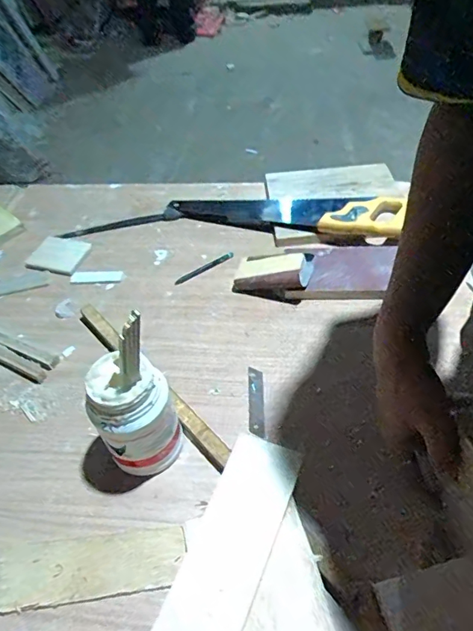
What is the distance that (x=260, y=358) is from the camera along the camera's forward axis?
0.588m

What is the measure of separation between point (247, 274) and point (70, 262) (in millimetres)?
283

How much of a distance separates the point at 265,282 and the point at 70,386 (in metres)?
0.290

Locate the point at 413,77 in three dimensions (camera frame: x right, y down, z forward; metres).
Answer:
(0.138, -0.186, 0.360)

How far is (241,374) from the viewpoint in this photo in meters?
0.573

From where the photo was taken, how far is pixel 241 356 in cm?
59.2

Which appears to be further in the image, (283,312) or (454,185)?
(283,312)

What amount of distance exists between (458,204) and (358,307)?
239mm

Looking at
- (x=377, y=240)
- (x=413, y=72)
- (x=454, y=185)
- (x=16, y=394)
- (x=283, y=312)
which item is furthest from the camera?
(x=377, y=240)

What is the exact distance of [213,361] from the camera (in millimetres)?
590

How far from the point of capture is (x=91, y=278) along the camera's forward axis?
0.688m

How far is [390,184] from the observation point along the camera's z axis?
0.780 metres

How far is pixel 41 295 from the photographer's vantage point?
2.226 ft

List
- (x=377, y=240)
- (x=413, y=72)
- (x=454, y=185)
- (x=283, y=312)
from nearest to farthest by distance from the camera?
(x=413, y=72) < (x=454, y=185) < (x=283, y=312) < (x=377, y=240)

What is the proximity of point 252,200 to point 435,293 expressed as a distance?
44.7 centimetres

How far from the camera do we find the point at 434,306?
43.1 cm

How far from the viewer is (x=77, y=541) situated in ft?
1.469

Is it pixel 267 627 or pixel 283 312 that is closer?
pixel 267 627

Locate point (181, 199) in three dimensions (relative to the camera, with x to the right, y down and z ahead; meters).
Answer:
(-0.099, -0.208, 0.826)

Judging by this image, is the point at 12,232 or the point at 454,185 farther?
the point at 12,232

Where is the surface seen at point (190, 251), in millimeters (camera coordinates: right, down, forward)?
(-73, -100, 727)

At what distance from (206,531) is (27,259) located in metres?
0.502

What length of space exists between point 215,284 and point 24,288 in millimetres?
283
